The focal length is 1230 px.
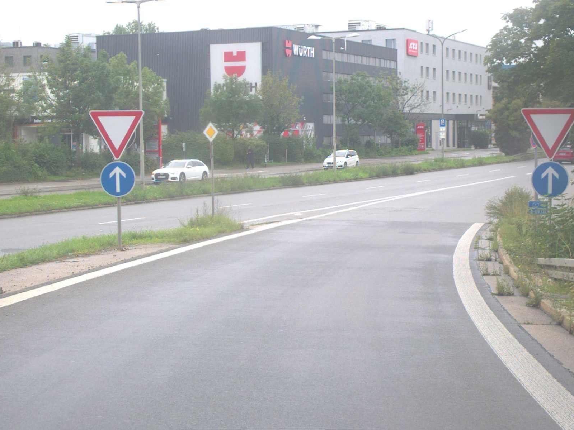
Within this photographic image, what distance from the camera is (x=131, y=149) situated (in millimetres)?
26105

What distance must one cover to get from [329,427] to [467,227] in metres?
27.7

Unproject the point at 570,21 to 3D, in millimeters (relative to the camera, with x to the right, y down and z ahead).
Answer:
(5583, -3787, 24247)

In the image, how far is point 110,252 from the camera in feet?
83.9

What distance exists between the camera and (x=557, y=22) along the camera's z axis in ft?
80.0

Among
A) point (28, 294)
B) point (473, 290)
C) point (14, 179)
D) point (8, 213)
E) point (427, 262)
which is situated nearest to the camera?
point (28, 294)

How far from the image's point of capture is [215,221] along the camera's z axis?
3332 cm

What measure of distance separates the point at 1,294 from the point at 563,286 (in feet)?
25.0

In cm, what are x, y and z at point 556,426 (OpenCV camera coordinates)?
(177, 138, 810)

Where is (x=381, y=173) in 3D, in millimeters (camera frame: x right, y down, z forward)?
(5762, -2489, 74644)

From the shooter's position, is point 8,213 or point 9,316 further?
point 8,213

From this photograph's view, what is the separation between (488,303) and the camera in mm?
16232

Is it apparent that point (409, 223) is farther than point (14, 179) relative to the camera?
No

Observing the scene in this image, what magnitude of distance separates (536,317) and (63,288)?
6456 millimetres

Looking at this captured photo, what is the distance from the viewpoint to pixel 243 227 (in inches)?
1304

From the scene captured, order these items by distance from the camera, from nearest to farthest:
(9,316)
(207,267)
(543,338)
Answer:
(543,338) < (9,316) < (207,267)

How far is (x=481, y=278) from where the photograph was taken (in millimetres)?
20040

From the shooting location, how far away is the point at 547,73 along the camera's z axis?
25870 millimetres

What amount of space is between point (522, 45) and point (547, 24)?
2.35ft

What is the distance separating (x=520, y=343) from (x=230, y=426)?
5.14 m

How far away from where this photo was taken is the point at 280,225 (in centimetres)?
3505

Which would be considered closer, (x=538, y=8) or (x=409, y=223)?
(x=538, y=8)

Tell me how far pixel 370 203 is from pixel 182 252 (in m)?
24.0
